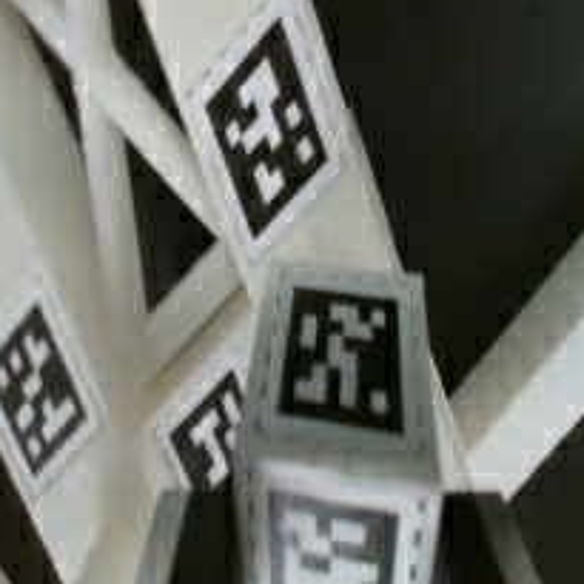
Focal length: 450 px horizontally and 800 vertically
Q: Camera-to-surface at (534,260) range? Answer in mm. Digits only.
A: 201
Q: Does the surface at (360,32) lie beyond 80 millimetres of the camera? Write 1 for yes and 0 for no.
A: 1
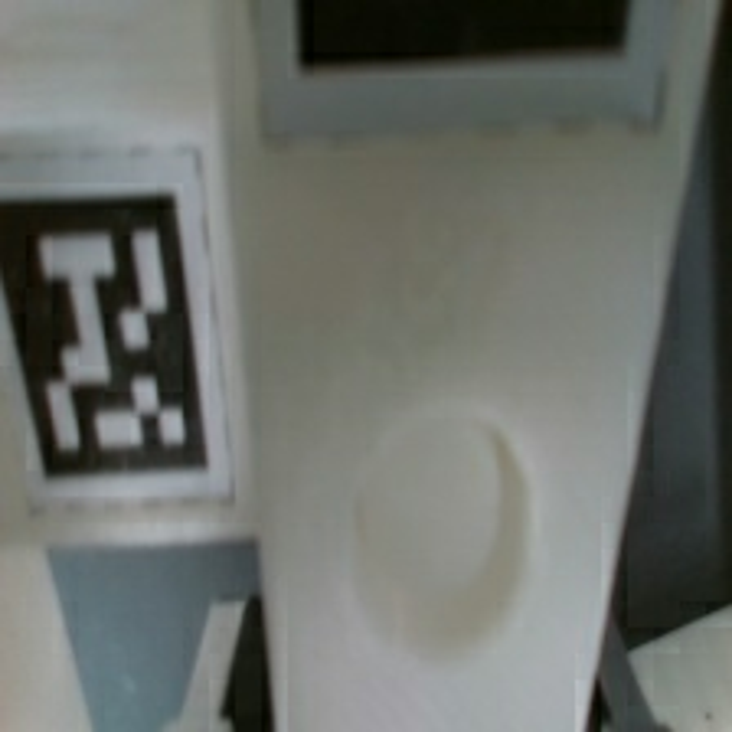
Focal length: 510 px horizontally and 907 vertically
Q: Camera-to-surface at (632,599) range? Answer in mm. Digits only.
A: 211
Q: Does the surface at (148,638) lie beyond 100 millimetres of the camera? Write 1 for yes and 0 for no.
A: 1
